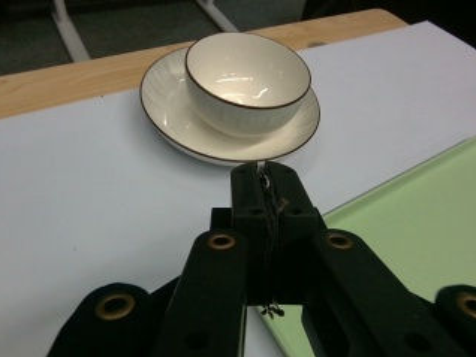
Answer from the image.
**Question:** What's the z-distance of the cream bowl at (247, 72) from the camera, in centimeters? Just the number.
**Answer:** 33.1

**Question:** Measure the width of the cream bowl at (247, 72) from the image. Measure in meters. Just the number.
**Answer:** 0.108

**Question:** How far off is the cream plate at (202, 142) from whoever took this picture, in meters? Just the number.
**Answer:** 0.311

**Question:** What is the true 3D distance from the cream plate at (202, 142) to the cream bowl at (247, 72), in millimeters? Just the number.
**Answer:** 89

